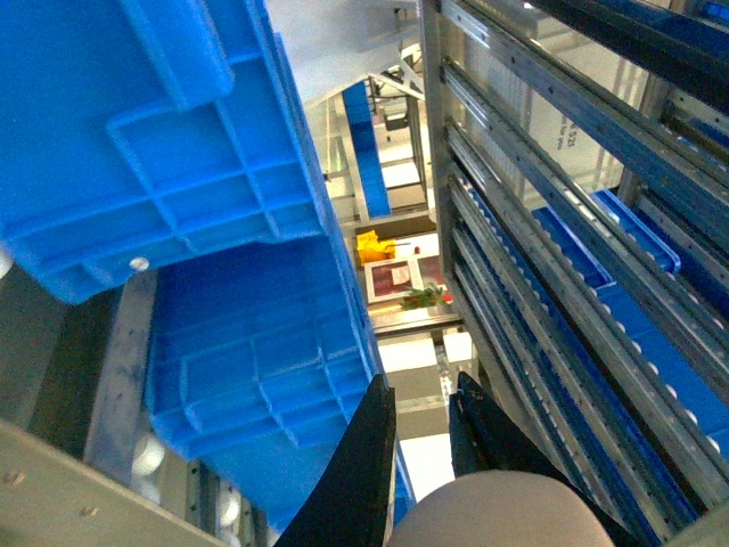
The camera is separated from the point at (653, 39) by 489 millimeters.
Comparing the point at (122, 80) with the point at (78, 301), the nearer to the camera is the point at (122, 80).
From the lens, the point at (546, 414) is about 1067 millimeters away.
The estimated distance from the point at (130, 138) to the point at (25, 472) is 161 millimeters.
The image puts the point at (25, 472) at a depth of 209 millimeters.
